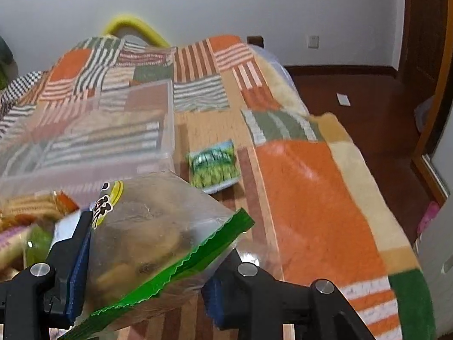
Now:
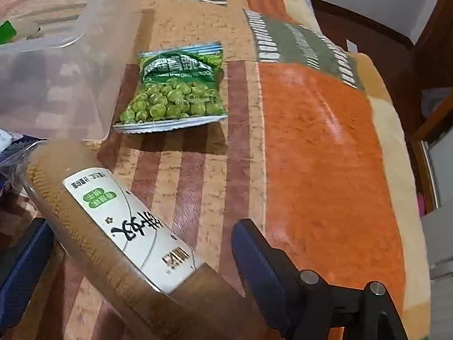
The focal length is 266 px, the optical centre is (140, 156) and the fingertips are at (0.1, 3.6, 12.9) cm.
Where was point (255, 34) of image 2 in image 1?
[250, 128]
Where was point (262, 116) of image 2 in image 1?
[261, 175]
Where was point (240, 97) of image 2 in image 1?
[247, 168]
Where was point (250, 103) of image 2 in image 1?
[253, 170]
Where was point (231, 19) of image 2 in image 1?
[234, 120]
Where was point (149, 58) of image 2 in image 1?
[193, 156]
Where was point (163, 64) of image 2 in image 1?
[203, 159]
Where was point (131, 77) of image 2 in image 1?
[183, 169]
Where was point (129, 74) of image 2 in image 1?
[182, 168]
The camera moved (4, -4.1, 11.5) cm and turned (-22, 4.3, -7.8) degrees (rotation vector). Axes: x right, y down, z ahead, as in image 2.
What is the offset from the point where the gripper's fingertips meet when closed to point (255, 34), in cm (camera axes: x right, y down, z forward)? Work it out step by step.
Match in image 1: (250, 128)
Lens distortion: too large to triangulate
Depth by eye: about 17.0 cm
Right of the camera: about 8.6 cm
Down from the camera: about -9.1 cm
Offset = (right, down, depth) - fingertips = (8.6, -9.1, 17.0) - (0.1, 3.6, 12.9) = (8.5, -12.7, 4.1) cm
Would closing now pinch that exact spot? no
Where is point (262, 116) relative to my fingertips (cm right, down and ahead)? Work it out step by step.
Match in image 1: (261, 175)
Lens distortion: too large to triangulate
Depth by eye: about 13.7 cm
Right of the camera: about 6.9 cm
Down from the camera: about -2.2 cm
Offset = (right, down, depth) - fingertips = (6.9, -2.2, 13.7) - (0.1, 3.6, 12.9) = (6.8, -5.8, 0.8) cm
Would closing now pinch that exact spot? no
